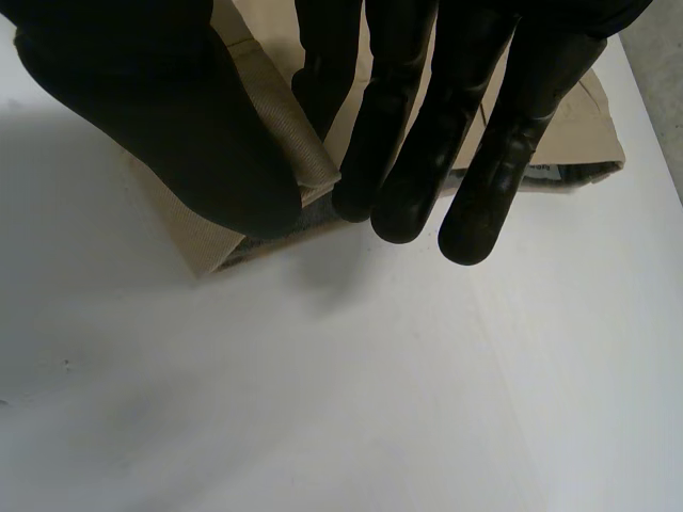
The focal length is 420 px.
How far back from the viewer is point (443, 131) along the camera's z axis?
0.122 metres

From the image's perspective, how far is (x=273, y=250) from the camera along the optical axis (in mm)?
161

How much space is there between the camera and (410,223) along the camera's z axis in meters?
0.114

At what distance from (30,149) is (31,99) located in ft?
0.053

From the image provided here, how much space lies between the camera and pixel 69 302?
0.388 ft

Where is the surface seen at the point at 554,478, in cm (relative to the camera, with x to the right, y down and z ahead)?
(12.1, 12.7, 23.3)

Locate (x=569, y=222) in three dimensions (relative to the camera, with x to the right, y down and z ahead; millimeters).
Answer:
(178, -23, 321)

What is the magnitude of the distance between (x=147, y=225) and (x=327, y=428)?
96 mm

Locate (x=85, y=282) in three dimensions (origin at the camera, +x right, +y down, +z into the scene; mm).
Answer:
(-73, 9, 122)

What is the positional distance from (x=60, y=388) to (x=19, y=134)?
73 millimetres

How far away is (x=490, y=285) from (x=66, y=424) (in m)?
0.204

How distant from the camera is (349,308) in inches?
6.83

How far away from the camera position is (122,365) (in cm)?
12.2

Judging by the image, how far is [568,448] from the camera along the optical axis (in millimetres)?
249

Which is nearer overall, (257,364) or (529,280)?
(257,364)

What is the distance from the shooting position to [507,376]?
228mm

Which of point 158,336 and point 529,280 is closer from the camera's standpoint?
point 158,336

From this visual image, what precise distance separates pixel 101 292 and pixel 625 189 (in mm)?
486

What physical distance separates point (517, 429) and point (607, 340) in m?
0.145

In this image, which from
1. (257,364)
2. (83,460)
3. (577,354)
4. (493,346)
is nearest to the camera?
(83,460)

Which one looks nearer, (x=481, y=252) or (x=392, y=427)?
(x=481, y=252)

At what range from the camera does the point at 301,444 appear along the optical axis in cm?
14.8

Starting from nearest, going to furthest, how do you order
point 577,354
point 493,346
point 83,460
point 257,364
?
point 83,460 < point 257,364 < point 493,346 < point 577,354
